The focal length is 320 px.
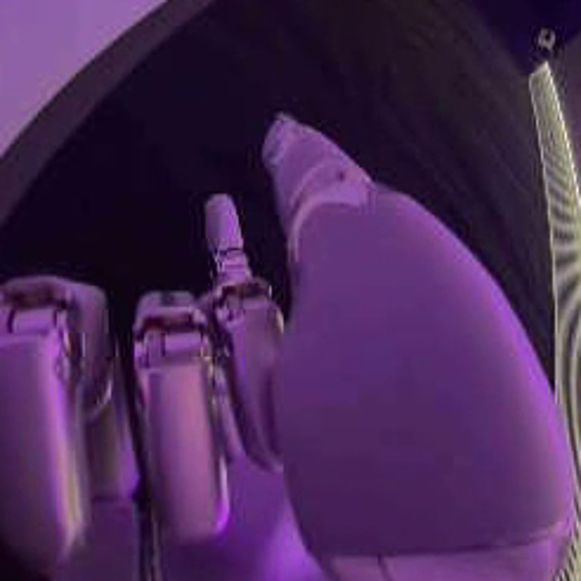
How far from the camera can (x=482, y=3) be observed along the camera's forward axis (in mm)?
1851

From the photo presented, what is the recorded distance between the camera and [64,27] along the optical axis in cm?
14.7

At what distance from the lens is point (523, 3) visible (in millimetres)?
1735

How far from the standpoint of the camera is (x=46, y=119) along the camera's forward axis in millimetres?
188

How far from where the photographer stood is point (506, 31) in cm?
191.2

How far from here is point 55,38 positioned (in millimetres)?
145

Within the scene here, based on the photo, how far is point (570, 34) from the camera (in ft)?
5.489

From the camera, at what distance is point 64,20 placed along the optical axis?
0.142 metres

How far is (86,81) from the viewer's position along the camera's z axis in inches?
8.55
